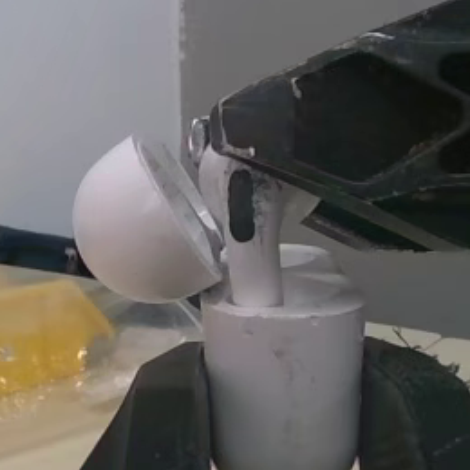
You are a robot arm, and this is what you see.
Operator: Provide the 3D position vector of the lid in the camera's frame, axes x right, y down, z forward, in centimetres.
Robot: -1.0, -1.0, 8.0
